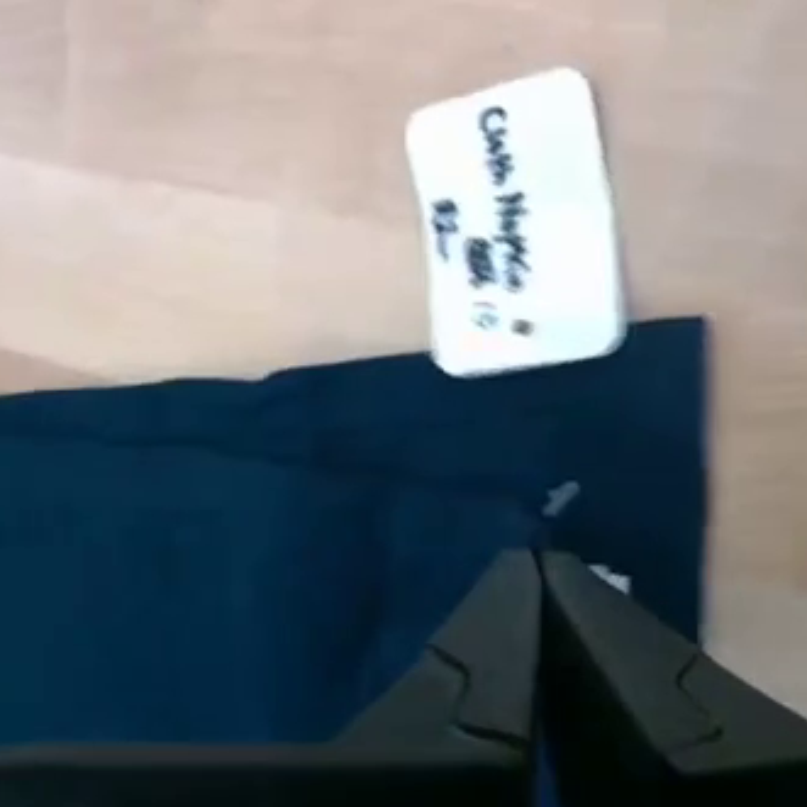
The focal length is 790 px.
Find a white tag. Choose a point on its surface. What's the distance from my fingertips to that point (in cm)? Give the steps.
Where the fingertips would meet: pixel (544, 579), depth ~ 10.9 cm
White tag: pixel (503, 142), depth ~ 14.0 cm
Ahead = object depth - fingertip depth = 14.0 - 10.9 = 3.1 cm
Right of the fingertips ~ -0.4 cm
Down from the fingertips ~ -7.2 cm
Straight-line distance = sqrt(ahead**2 + right**2 + down**2) = sqrt(3.1**2 + (-0.4)**2 + (-7.2)**2) = 7.8 cm
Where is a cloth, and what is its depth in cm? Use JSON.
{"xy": [162, 561], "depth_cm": 18.8}
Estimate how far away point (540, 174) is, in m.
0.14
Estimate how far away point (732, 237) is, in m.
0.13
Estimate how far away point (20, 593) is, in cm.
20.8
